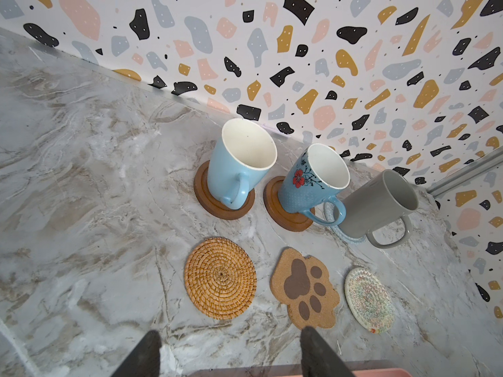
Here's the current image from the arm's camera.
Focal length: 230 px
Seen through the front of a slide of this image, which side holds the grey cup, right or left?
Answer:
Right
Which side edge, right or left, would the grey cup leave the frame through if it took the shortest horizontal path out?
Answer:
Right
